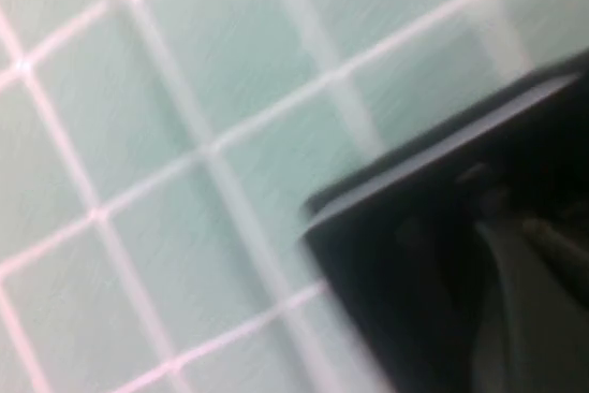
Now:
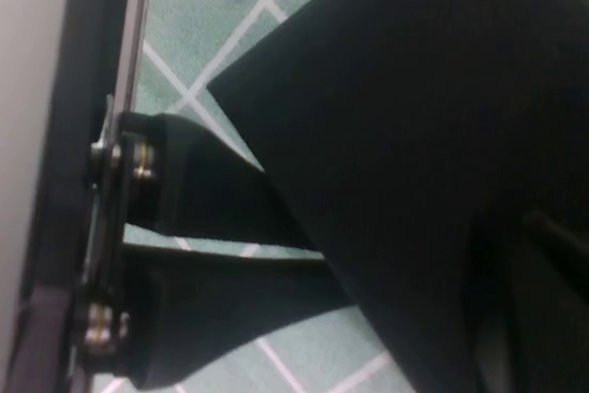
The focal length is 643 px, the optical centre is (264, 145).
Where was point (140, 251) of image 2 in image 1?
moved
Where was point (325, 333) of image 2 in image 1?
out of view
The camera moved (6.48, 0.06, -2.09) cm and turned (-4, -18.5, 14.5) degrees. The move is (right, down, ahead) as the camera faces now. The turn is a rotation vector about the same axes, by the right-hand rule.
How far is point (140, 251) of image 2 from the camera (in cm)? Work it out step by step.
Match in image 1: it moved, so can't triangulate
Depth by eye ~ 12.6 cm
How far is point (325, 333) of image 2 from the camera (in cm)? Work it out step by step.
Match in image 1: out of view, so can't triangulate
Depth by eye ~ 19.1 cm
